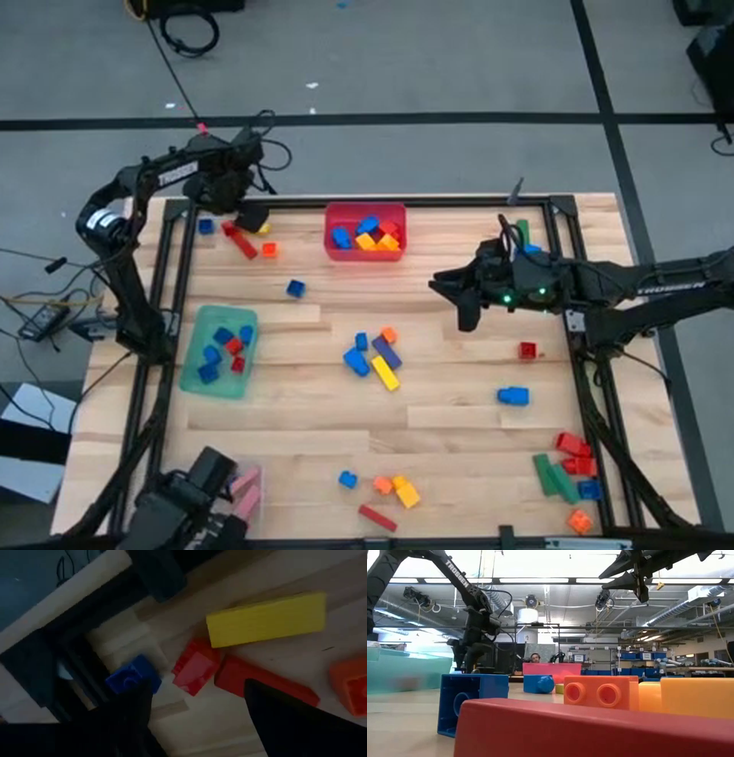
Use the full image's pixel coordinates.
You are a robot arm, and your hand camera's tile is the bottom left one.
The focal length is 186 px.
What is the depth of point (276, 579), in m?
0.121
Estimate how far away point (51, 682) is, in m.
0.165
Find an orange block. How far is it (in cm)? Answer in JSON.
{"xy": [350, 677], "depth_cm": 11.7}
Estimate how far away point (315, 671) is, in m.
0.140
